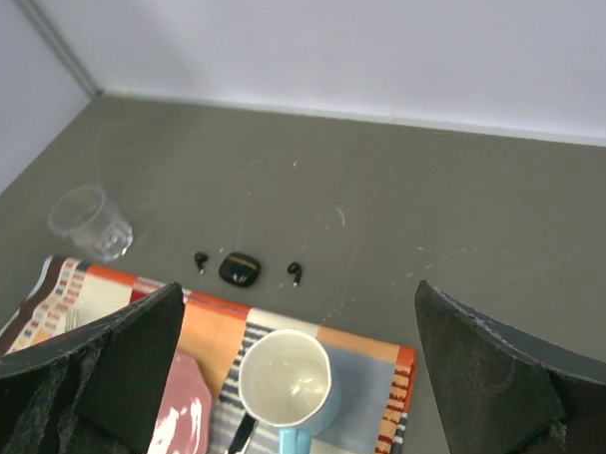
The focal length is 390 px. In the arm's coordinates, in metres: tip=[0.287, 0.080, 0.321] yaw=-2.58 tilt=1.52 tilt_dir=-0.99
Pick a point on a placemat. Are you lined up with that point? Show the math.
Placemat: at (361, 444)
Where the gripper would land if lowered straight down: (358, 439)
Error right in the picture: about 0.002 m
Error up in the picture: about -0.005 m
Picture right, in the arm's axes = (cos(yaw), sin(yaw)) = (cos(-2.58), sin(-2.58)) = (-0.846, -0.533)
Picture up, in the arm's axes = (-sin(yaw), cos(yaw)) = (0.533, -0.846)
Move = error right * picture right + error up * picture up = 0.002 * (-0.846, -0.533) + (-0.005) * (0.533, -0.846) = (-0.004, 0.003) m
Target = tip + move = (0.287, 0.080) + (-0.004, 0.003) = (0.283, 0.083) m
Length of the move = sqrt((-0.004)^2 + 0.003^2) = 0.005 m
Lined up (within 0.02 m)? 0.005 < 0.02, so yes
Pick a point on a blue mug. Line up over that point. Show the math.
Blue mug: at (288, 382)
Where the gripper would land if lowered straight down: (358, 439)
Error right in the picture: about -0.069 m
Error up in the picture: about 0.052 m
Picture right, in the arm's axes = (cos(yaw), sin(yaw)) = (cos(-2.58), sin(-2.58)) = (-0.846, -0.533)
Picture up, in the arm's axes = (-sin(yaw), cos(yaw)) = (0.533, -0.846)
Move = error right * picture right + error up * picture up = -0.069 * (-0.846, -0.533) + 0.052 * (0.533, -0.846) = (0.086, -0.007) m
Target = tip + move = (0.287, 0.080) + (0.086, -0.007) = (0.373, 0.073) m
Length of the move = sqrt(0.086^2 + (-0.007)^2) = 0.086 m
Already lined up (within 0.02 m)? 0.086 >= 0.02, so no
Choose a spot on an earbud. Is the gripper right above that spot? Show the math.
Earbud: at (295, 269)
Where the gripper would land if lowered straight down: (358, 439)
Error right in the picture: about -0.070 m
Error up in the picture: about 0.205 m
Picture right, in the arm's axes = (cos(yaw), sin(yaw)) = (cos(-2.58), sin(-2.58)) = (-0.846, -0.533)
Picture up, in the arm's axes = (-sin(yaw), cos(yaw)) = (0.533, -0.846)
Move = error right * picture right + error up * picture up = -0.070 * (-0.846, -0.533) + 0.205 * (0.533, -0.846) = (0.168, -0.136) m
Target = tip + move = (0.287, 0.080) + (0.168, -0.136) = (0.455, -0.056) m
Length of the move = sqrt(0.168^2 + (-0.136)^2) = 0.216 m
Lined up (within 0.02 m)? 0.216 >= 0.02, so no
